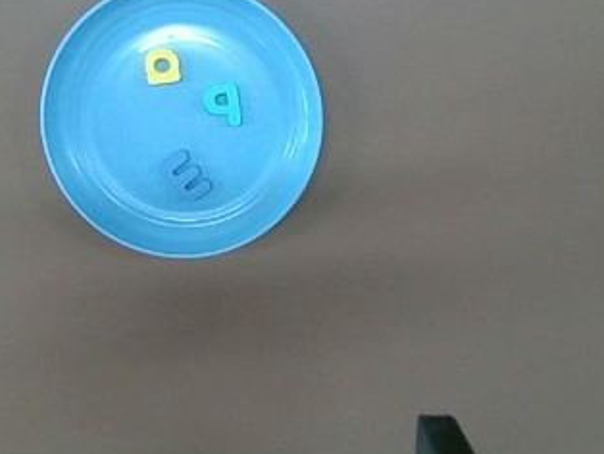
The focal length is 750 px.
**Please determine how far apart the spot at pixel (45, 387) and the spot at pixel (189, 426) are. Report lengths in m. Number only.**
0.117

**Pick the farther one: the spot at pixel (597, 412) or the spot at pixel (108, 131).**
spot at pixel (597, 412)

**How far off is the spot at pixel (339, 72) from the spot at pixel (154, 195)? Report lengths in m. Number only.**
0.162

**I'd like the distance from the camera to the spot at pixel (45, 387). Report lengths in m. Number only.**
0.583

